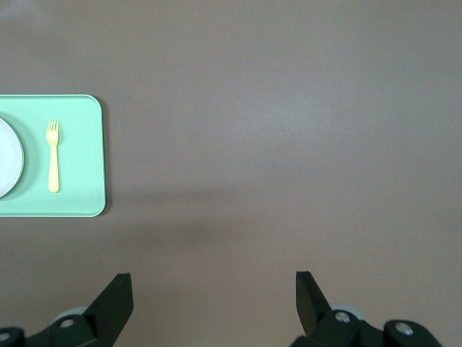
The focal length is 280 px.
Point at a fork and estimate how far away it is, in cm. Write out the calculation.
Position in the image: (53, 155)
Opposite edges: (52, 120), (52, 191)
Apparent span = 191 − 120 = 71 px
Physical span ≈ 15.7 cm
Distance = focal length × physical span ÷ apparent span = 280 × 15.7 ÷ 71 = 61.9 cm
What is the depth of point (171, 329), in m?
0.648
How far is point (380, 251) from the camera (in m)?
0.619
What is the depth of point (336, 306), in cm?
63.3
